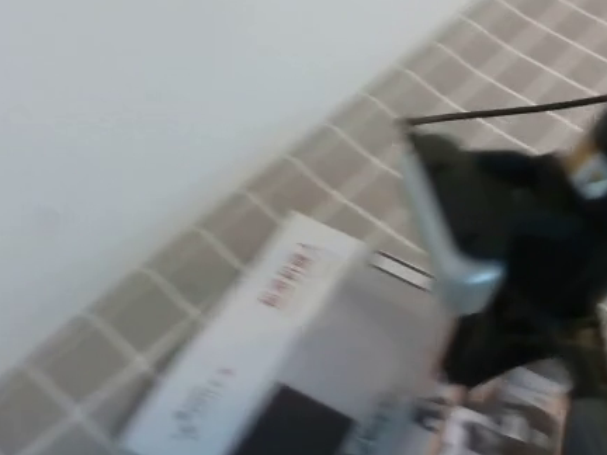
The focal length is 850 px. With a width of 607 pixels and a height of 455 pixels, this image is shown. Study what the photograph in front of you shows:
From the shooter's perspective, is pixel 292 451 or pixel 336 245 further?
pixel 336 245

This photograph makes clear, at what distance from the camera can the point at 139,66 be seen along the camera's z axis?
19.32 inches

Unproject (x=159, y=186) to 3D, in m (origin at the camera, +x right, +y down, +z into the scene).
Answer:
(-0.096, -0.028, 0.567)

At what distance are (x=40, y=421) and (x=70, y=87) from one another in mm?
199

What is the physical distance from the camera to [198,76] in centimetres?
53.7

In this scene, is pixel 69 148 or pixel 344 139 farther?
pixel 344 139

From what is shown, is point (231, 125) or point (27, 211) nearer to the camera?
point (27, 211)

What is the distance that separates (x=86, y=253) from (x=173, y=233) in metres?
0.08

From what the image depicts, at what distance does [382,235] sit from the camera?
0.62m

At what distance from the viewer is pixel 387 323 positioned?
1.838ft

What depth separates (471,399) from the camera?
0.52 m

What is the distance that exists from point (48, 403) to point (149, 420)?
0.07 metres

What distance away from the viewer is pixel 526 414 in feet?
1.69

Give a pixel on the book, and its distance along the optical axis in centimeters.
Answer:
(262,378), 52.4 centimeters

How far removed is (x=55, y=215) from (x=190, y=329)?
11.5 centimetres

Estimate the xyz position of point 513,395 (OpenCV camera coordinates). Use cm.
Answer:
(13.0, 10.4, 52.4)

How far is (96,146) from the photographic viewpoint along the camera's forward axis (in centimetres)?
50.0

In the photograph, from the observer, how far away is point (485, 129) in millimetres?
703
